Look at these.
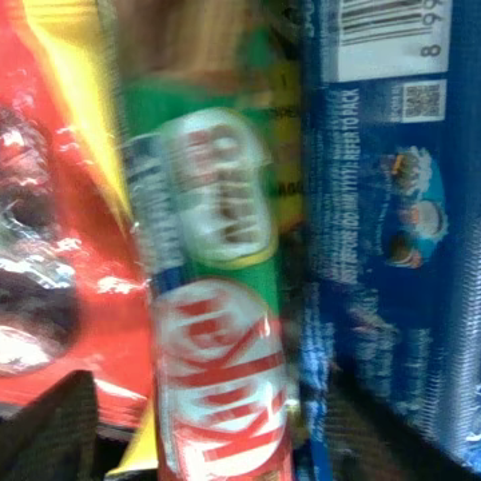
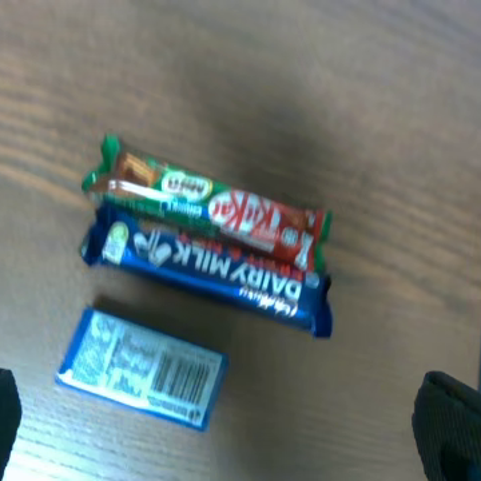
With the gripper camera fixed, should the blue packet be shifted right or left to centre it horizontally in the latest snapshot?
Right.
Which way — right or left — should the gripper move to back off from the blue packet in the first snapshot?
Left.
